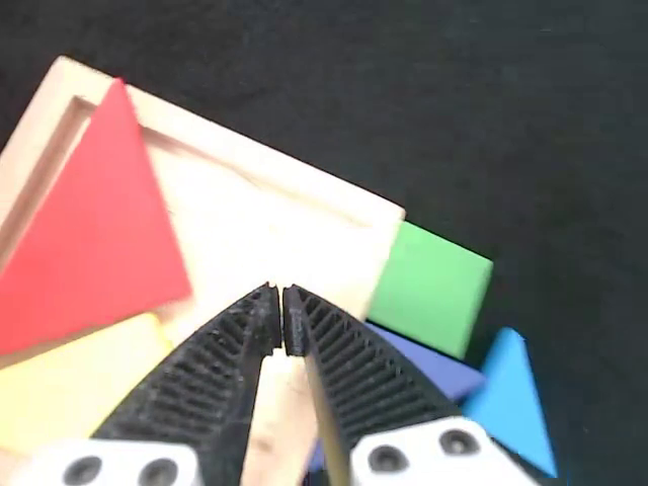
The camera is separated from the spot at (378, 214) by 15 cm.
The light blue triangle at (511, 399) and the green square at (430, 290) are 4 cm apart.
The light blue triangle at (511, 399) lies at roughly 15 cm from the camera.
